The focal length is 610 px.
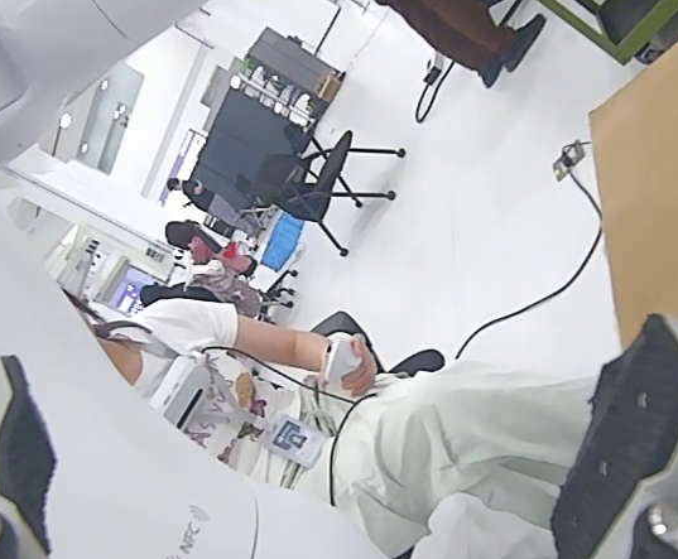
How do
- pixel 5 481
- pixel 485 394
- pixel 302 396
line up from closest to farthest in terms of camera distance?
pixel 5 481
pixel 485 394
pixel 302 396

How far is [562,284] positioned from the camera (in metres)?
1.771

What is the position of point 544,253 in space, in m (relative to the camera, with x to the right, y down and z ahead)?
(0.642, -0.078, 1.957)

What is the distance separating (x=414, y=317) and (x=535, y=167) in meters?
0.773

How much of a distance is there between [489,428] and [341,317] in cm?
56.2

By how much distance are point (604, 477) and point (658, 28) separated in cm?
198.4

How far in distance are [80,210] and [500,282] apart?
3454mm

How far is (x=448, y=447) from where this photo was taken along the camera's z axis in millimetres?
808

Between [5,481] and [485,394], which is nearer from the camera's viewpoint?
[5,481]

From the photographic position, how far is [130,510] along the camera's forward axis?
0.284m

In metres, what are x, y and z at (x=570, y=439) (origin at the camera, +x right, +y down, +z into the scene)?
(0.310, 0.223, 0.814)

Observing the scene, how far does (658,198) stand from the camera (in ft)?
0.985

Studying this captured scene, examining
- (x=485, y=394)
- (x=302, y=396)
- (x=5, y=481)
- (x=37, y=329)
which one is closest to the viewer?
(x=5, y=481)

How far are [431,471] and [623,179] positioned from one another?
1.942 ft

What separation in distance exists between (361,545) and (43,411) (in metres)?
0.226

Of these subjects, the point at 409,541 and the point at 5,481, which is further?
the point at 409,541

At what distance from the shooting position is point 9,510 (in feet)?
0.263

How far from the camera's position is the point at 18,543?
74 millimetres

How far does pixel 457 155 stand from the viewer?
10.220 feet

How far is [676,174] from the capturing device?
297mm

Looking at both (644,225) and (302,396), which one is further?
(302,396)

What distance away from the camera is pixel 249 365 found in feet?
3.971

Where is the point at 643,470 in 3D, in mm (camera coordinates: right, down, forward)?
(42, 27, 81)
